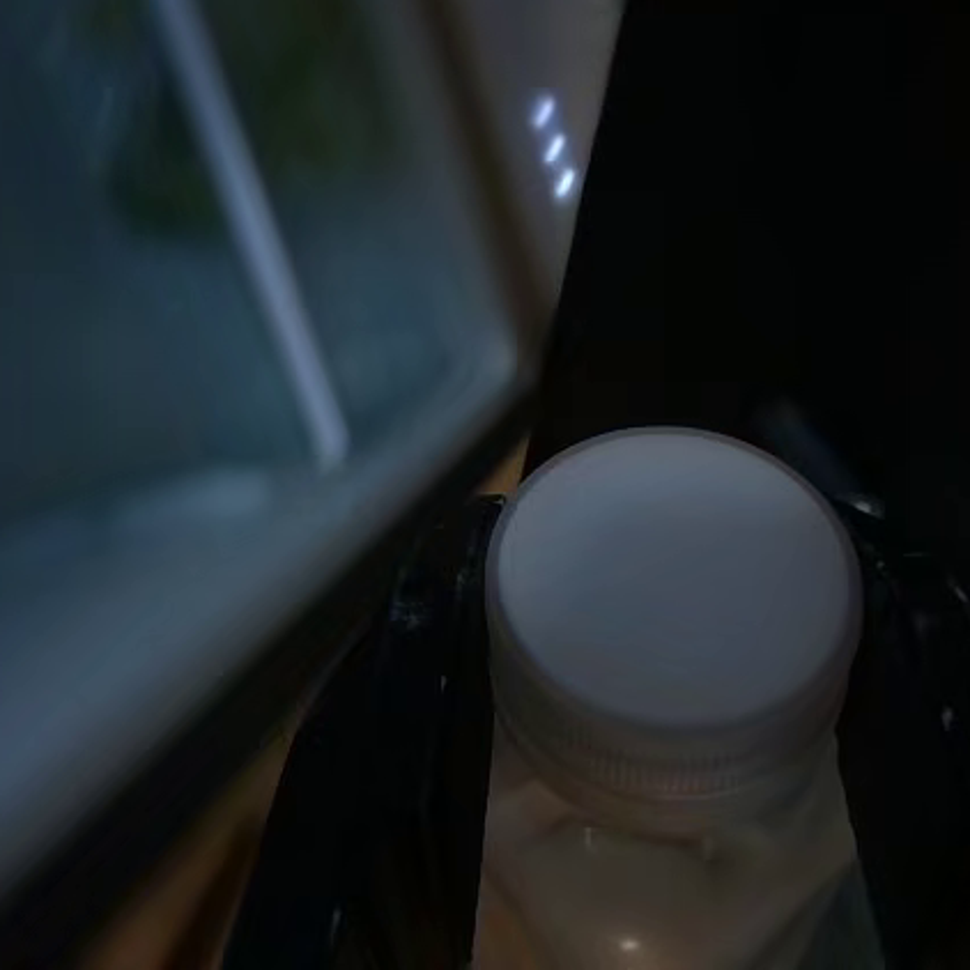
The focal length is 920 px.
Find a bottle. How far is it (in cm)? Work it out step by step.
Location: (674, 580)
Endpoints: (496, 697), (840, 704)
Span in pixels = sqrt((840 - 496)^2 + (704 - 697)^2) = 344 px
Physical span: about 3.1 cm
Distance = focal length * physical span / span in pixels = 920 * 3.1 / 344 = 8.3 cm
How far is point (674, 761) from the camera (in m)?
0.077
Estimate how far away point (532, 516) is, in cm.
9.0
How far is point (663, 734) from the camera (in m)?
0.075
